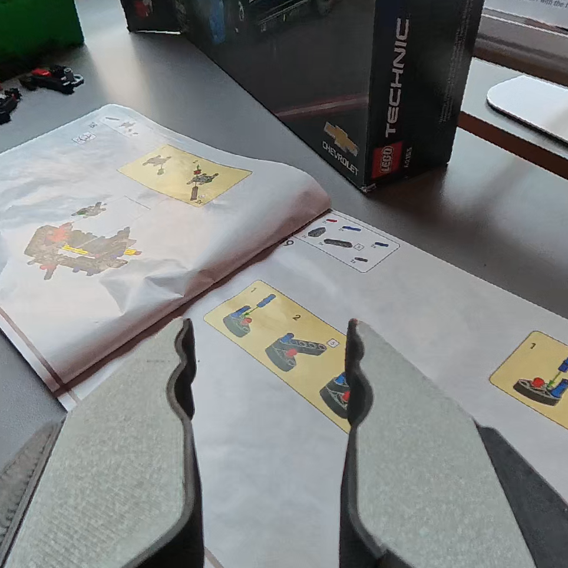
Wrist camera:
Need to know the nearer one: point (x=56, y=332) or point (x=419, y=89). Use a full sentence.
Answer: Checking point (x=56, y=332) against point (x=419, y=89), the one with less depth is point (x=56, y=332).
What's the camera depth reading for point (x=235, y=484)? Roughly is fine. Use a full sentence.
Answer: Relative to the camera, point (x=235, y=484) sits at a depth of 17 cm.
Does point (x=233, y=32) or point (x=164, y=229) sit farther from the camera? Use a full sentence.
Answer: In terms of distance to the camera, between point (x=233, y=32) and point (x=164, y=229) the larger belongs to point (x=233, y=32).
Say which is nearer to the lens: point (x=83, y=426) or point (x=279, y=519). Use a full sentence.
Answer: Between point (x=83, y=426) and point (x=279, y=519), the one that comes first in depth is point (x=83, y=426).
